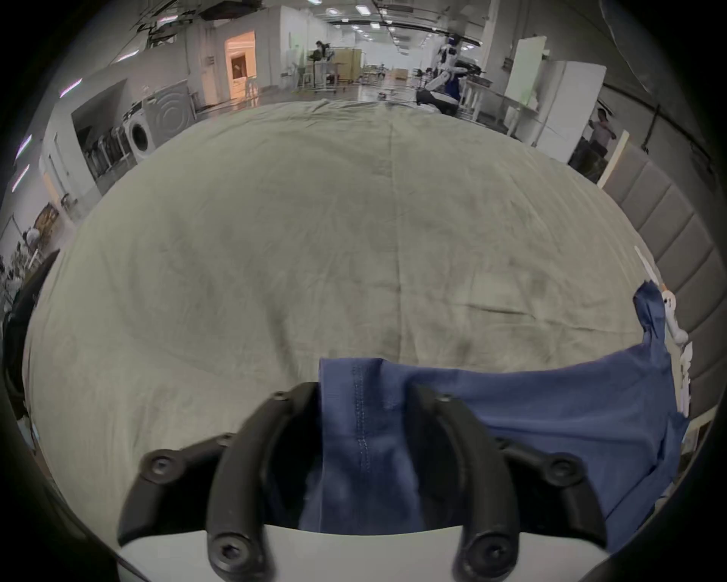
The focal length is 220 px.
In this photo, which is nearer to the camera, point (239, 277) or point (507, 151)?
point (239, 277)

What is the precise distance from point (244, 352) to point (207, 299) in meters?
0.051

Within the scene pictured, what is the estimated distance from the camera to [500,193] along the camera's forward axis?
0.223m

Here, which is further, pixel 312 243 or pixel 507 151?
pixel 507 151

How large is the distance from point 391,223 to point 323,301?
86 millimetres

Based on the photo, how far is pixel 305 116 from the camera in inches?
14.32

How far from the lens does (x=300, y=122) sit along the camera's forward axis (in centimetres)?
33.3

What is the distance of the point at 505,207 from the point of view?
20.6 cm

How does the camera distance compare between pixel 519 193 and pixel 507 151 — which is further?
pixel 507 151

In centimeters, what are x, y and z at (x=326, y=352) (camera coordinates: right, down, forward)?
(-2.0, 3.2, 11.0)

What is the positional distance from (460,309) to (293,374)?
106mm

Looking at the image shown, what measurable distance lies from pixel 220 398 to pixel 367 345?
8.9 cm

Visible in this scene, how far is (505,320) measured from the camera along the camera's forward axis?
12.7 centimetres

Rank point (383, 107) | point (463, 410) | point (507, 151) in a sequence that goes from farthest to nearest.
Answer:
point (383, 107), point (507, 151), point (463, 410)

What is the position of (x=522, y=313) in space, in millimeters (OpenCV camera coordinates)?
(117, 16, 130)

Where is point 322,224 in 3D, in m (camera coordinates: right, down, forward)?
(-0.032, -0.053, 0.161)

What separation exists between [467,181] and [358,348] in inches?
9.53

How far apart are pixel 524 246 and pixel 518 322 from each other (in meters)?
0.092

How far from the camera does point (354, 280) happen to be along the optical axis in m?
0.135

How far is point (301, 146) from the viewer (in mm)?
254

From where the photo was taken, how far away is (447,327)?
0.122m

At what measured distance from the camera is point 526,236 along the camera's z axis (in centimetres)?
18.2

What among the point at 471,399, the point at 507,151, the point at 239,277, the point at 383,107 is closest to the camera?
the point at 471,399
